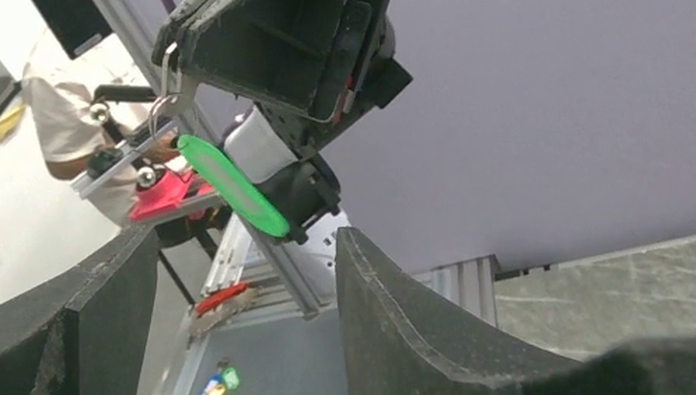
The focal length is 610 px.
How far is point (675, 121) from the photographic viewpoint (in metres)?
0.79

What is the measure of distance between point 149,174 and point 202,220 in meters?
0.18

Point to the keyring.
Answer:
(164,81)

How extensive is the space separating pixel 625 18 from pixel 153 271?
72.1 cm

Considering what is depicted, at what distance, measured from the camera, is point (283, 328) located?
40.72 inches

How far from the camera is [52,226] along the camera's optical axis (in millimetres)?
2912

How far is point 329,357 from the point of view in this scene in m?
0.94

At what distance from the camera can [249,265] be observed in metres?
1.22

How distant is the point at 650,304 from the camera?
0.80 meters

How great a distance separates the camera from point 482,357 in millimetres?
73

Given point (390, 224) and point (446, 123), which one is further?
point (390, 224)

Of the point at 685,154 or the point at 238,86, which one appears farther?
the point at 685,154

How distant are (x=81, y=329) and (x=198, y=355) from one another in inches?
41.14

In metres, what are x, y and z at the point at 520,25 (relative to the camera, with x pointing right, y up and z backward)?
(0.201, 0.204, -0.740)

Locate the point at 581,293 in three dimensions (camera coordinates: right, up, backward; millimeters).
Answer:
(303, -125, -855)

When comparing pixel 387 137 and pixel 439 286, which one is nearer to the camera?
pixel 387 137

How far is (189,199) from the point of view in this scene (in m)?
1.52

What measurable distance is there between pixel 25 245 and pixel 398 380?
3070 millimetres
